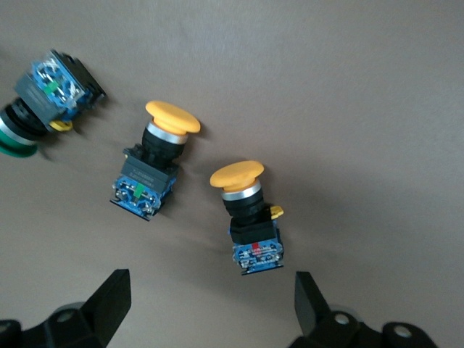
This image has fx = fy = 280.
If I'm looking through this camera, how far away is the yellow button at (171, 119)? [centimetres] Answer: 18.1 cm.
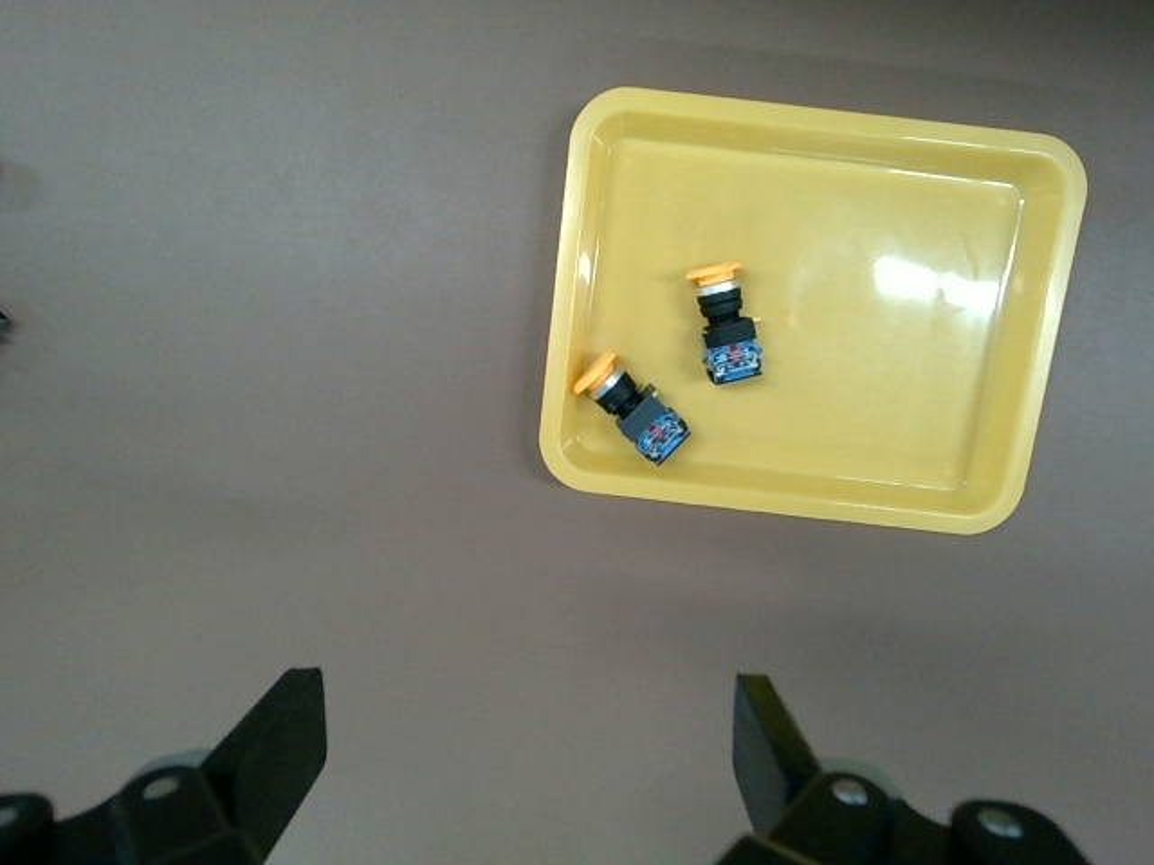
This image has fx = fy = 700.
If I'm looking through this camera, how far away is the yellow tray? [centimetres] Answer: 47.5 cm.
